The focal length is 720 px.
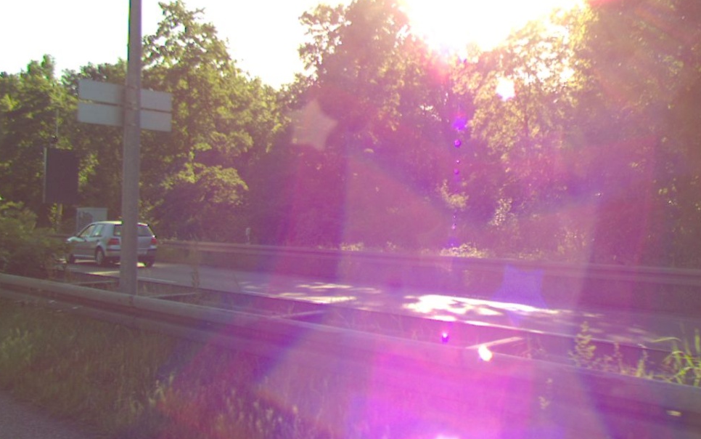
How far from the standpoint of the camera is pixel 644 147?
57.7 feet

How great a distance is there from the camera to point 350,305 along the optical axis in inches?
538

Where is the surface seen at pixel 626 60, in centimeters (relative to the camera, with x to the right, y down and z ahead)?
(648, -362, 1623)

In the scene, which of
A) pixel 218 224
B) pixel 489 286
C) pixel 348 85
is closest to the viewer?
pixel 489 286

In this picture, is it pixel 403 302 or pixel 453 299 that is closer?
pixel 403 302

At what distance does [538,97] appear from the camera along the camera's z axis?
31019 millimetres

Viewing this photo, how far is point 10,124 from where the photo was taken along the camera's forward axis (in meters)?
49.9

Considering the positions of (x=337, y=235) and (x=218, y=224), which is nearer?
(x=337, y=235)

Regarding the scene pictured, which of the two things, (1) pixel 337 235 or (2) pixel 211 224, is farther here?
(2) pixel 211 224

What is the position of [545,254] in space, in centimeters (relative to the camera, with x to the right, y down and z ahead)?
(468, 82, 1690)

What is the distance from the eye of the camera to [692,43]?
1627 centimetres

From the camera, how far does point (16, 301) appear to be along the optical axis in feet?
30.7

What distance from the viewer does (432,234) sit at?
25361mm

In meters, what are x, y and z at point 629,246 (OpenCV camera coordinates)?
(7.01, 0.67, 17.51)

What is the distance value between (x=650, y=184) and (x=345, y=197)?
17.3 metres

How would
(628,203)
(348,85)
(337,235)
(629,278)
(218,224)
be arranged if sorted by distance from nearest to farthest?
(629,278)
(628,203)
(337,235)
(218,224)
(348,85)

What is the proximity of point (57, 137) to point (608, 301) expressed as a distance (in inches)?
1673

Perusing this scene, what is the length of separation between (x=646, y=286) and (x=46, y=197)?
4260 centimetres

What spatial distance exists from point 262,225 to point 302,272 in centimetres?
937

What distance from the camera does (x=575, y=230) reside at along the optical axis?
1962cm

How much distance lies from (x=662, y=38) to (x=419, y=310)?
28.4 ft

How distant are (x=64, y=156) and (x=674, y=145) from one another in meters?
35.3

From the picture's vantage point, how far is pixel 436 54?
124 feet
